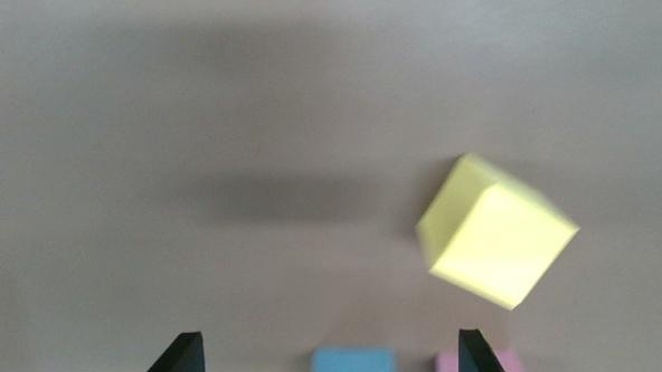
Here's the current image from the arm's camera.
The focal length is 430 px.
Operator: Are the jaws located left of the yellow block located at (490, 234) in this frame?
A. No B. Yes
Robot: B.
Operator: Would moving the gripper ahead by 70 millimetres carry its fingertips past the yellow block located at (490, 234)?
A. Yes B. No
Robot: B.
